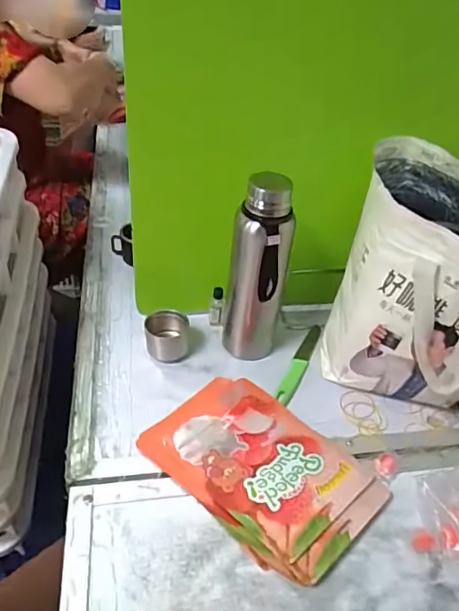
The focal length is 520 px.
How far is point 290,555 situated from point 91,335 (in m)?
0.427

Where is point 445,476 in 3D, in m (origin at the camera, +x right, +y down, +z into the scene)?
(0.249, 0.197, 0.580)

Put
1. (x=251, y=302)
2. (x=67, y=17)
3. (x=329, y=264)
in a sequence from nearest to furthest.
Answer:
(x=251, y=302), (x=329, y=264), (x=67, y=17)

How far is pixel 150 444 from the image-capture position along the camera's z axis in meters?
0.619

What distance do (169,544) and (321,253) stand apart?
45.2 cm

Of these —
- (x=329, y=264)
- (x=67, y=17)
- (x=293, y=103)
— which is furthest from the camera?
(x=67, y=17)

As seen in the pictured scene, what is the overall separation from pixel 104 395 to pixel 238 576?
0.288 meters

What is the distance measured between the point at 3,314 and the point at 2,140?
0.256 metres

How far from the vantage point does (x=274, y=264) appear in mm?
623

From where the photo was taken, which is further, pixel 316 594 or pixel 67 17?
pixel 67 17

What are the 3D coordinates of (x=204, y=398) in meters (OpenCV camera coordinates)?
(-0.033, 0.123, 0.680)

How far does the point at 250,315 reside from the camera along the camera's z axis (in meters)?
0.705

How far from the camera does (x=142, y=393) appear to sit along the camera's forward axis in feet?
2.270

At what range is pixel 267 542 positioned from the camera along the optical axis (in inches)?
20.34

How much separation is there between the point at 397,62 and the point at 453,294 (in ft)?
0.802

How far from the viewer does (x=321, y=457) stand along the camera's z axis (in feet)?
1.969

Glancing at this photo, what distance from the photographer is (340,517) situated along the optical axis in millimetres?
545

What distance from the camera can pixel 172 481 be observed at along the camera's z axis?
588 mm

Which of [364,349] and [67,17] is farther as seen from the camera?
[67,17]

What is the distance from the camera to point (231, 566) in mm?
518

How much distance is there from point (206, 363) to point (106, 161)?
0.660 metres

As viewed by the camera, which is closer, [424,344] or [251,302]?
[424,344]

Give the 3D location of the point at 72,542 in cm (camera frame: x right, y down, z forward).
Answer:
(-16.3, 24.6, 52.9)
